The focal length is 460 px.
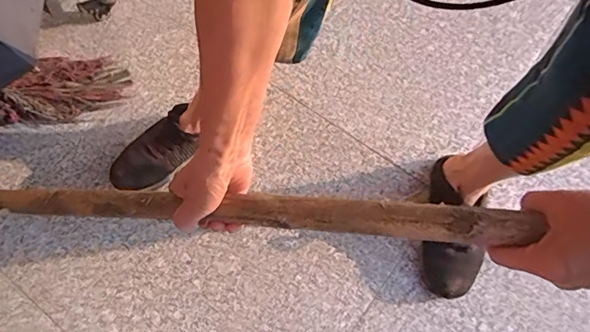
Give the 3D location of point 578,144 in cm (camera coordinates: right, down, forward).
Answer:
(29.4, -2.2, 53.8)

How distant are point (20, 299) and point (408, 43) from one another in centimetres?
91.6

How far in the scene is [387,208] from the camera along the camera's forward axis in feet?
1.39

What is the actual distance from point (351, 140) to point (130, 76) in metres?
0.47

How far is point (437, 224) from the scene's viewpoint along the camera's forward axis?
16.07 inches

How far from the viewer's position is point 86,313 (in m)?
0.71

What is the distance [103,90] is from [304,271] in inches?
21.16

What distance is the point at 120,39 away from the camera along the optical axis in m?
0.96

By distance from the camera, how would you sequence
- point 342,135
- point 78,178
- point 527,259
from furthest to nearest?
point 342,135
point 78,178
point 527,259

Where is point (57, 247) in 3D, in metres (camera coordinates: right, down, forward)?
(-0.419, 0.143, 0.750)

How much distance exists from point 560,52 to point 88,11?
848mm

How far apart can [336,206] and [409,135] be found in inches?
21.08

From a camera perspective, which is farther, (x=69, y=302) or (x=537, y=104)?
(x=69, y=302)

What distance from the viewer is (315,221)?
0.44 meters

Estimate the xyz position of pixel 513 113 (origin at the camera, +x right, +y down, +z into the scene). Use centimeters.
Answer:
(26.1, -6.3, 60.9)

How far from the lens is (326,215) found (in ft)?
1.43

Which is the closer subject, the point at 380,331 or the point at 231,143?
the point at 231,143

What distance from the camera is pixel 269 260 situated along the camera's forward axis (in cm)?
78.9

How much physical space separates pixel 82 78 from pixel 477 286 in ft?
2.74

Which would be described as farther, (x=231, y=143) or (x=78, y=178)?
(x=78, y=178)

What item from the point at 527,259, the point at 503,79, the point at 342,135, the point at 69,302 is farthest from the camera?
the point at 503,79

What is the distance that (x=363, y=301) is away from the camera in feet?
2.57

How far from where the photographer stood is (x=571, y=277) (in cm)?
37.3
